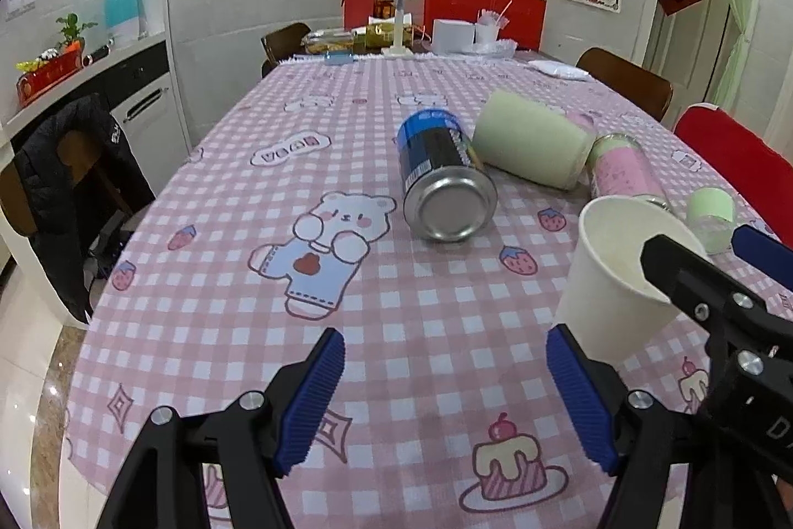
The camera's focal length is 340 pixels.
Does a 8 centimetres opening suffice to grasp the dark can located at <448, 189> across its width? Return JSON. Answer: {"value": true}
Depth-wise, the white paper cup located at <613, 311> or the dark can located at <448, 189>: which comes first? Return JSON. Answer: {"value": "white paper cup"}
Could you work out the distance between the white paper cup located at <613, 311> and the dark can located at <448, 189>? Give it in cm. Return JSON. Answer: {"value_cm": 13}
